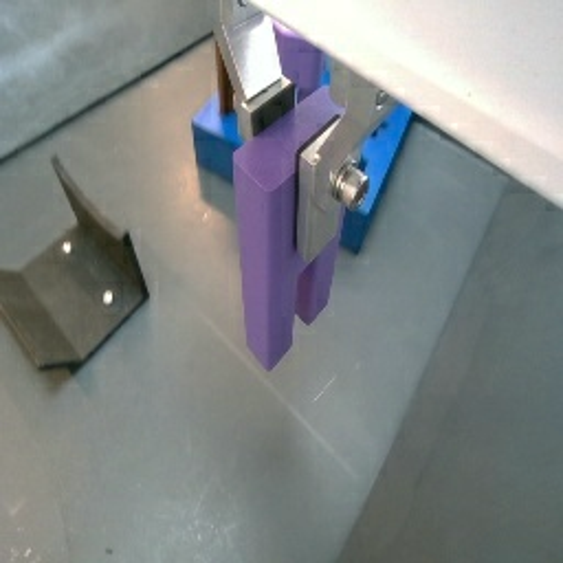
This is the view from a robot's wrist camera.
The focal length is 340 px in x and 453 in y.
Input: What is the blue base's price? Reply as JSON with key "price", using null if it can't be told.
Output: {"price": null}
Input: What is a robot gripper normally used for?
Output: It is used to grasp and hold objects.
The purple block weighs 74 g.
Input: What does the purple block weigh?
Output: 74 g
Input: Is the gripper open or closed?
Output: Closed on a purple block
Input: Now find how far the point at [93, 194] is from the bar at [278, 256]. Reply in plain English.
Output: Looks like 365 millimetres.
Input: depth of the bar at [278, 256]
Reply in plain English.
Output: I'd estimate 142 millimetres.
